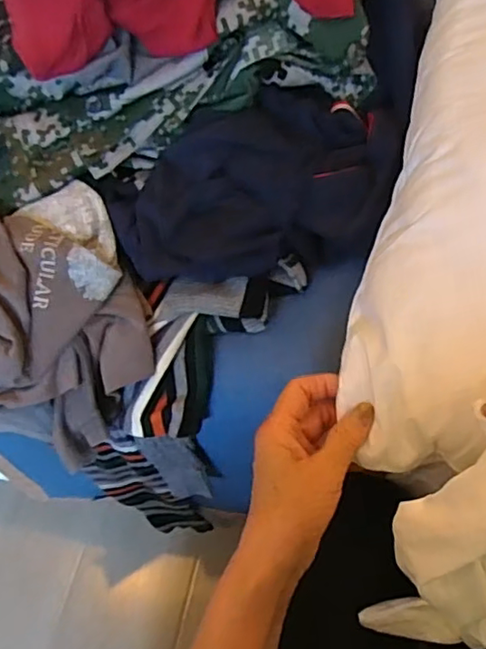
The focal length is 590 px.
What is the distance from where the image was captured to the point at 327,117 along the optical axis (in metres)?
0.526

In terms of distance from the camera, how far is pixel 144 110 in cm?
53.1

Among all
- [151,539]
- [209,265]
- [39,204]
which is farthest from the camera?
[151,539]

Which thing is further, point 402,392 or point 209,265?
point 209,265

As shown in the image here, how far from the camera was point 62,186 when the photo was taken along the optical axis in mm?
559

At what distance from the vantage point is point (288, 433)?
0.385m

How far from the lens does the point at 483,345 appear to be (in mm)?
351

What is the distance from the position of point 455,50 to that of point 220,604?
0.442 m

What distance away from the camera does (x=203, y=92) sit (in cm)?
51.7

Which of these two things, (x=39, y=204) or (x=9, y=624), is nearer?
(x=39, y=204)

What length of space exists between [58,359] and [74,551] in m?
0.667

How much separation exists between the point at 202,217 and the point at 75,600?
80.1 centimetres

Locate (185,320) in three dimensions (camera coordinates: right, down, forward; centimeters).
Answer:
(-4.6, -0.1, 51.8)

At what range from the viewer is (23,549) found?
107.1 cm

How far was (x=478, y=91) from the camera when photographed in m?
0.423

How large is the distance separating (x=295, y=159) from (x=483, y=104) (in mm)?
159

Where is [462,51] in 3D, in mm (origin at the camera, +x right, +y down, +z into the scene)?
(174, -212, 465)

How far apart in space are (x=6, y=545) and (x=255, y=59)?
93.1cm

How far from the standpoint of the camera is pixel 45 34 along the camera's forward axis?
0.502 metres

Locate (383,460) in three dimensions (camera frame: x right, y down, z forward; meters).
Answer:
(0.097, 0.095, 0.392)

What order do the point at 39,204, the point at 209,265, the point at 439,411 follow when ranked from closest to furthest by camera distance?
the point at 439,411, the point at 209,265, the point at 39,204

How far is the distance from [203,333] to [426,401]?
0.226 meters

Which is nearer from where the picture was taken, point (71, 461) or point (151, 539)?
point (71, 461)
